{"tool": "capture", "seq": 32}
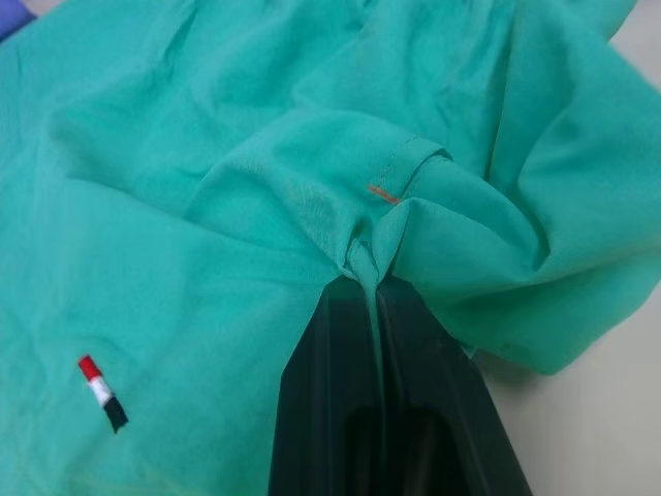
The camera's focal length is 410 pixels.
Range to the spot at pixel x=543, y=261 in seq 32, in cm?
8.3 cm.
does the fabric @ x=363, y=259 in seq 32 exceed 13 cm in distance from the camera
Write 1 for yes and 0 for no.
0
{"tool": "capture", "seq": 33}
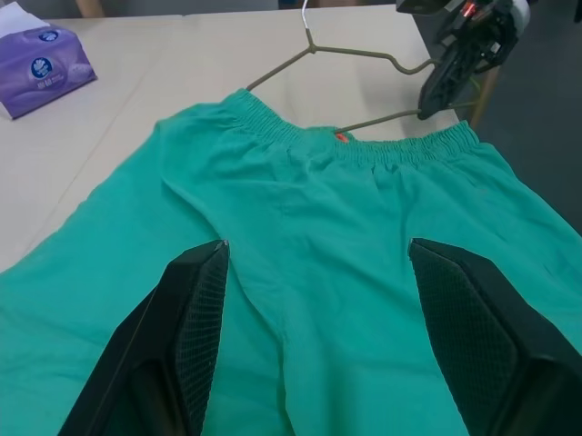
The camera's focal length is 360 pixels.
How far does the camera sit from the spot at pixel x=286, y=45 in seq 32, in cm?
15.3 cm.
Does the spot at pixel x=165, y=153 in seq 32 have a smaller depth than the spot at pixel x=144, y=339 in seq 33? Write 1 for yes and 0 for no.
0
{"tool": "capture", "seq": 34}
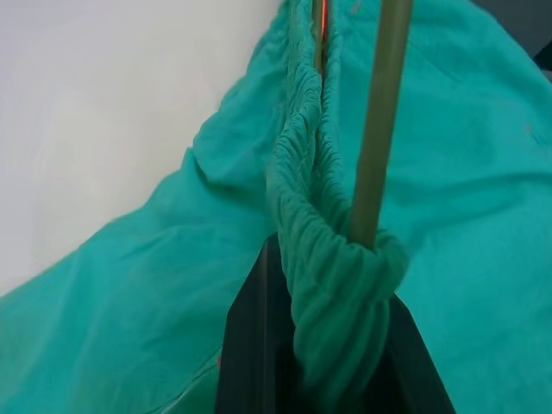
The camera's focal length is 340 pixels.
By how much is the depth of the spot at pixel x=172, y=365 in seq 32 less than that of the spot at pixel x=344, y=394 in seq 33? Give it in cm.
7.7 cm.
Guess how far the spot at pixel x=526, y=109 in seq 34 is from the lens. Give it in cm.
18.0 cm.
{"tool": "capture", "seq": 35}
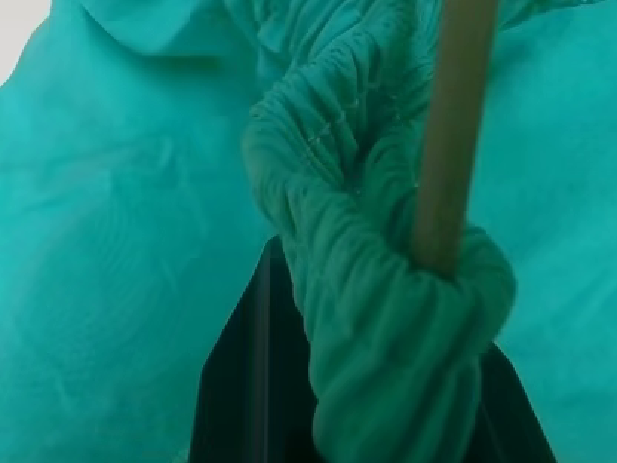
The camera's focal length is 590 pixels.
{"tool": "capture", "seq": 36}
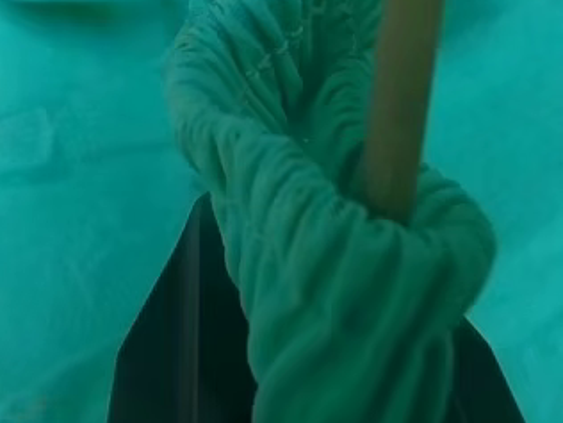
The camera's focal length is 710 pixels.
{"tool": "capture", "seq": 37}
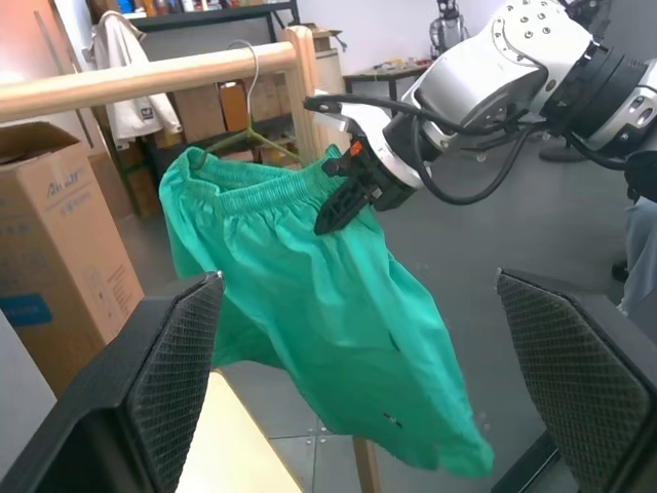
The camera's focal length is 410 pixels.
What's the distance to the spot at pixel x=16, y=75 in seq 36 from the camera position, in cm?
13.9 cm.
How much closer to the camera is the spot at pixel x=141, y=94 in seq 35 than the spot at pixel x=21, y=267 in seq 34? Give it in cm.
7.0 cm.
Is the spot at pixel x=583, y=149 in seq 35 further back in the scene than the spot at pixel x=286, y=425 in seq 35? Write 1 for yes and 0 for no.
1
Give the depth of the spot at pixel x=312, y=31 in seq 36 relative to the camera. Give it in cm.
7.5 cm.
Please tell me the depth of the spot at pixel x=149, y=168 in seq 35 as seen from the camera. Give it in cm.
12.4 cm.
